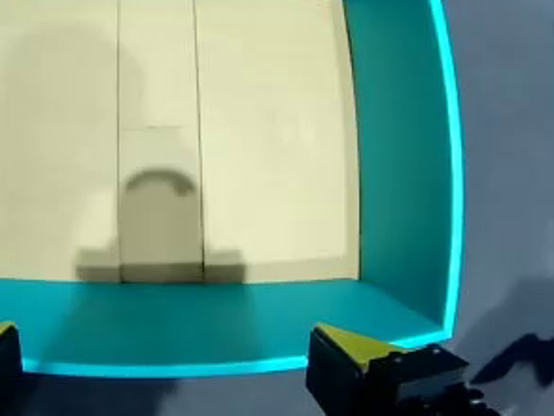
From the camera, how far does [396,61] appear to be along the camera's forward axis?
0.933 feet

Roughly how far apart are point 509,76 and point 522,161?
0.339 ft

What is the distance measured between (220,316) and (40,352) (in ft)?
0.40

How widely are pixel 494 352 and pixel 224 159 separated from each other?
421mm

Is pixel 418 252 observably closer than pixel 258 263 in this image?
Yes

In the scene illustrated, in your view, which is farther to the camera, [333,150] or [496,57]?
[496,57]

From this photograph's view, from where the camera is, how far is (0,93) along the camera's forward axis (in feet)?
0.90

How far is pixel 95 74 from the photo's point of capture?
0.30m

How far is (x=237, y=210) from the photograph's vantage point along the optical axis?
33.5cm

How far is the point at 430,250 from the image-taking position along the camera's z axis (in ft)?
0.86

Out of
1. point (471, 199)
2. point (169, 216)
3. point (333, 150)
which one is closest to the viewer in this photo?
point (169, 216)

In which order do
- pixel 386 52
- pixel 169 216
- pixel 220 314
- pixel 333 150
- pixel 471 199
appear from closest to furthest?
pixel 220 314 → pixel 386 52 → pixel 169 216 → pixel 333 150 → pixel 471 199

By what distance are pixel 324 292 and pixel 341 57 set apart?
0.686 ft

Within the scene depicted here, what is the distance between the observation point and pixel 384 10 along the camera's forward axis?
28.3 centimetres

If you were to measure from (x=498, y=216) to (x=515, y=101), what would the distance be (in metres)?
0.14

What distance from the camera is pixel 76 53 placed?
0.29 m

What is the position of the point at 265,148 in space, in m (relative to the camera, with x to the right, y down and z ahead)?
(-0.009, -0.050, 0.339)

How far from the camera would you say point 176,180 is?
320 millimetres

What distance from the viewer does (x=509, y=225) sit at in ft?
1.41

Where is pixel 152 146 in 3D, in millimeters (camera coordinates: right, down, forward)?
(-101, -50, 313)

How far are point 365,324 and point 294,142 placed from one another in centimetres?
16.6

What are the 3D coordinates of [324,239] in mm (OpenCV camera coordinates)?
(43, 28, 358)

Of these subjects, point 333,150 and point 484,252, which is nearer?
point 333,150
